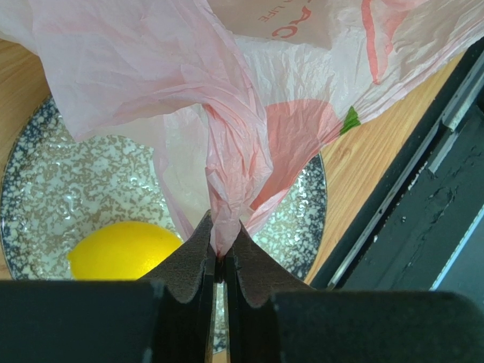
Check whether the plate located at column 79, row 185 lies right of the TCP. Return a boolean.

False

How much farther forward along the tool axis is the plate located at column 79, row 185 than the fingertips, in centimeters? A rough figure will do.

Approx. 9 centimeters.

